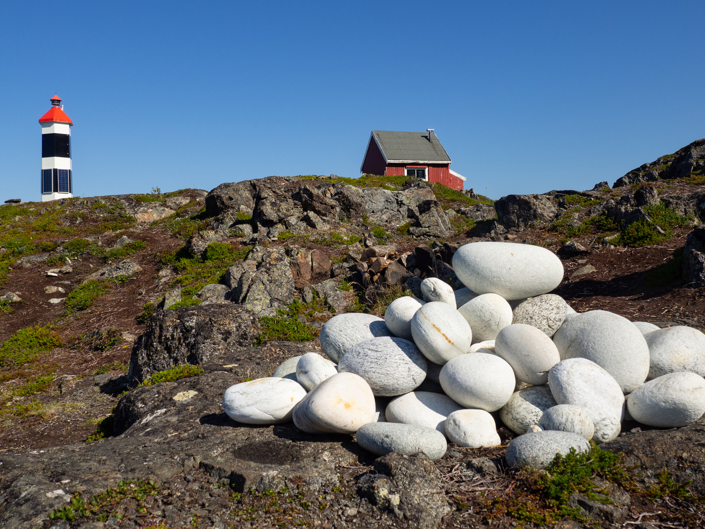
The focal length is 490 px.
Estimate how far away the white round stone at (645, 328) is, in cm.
596.3
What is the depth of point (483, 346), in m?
5.508
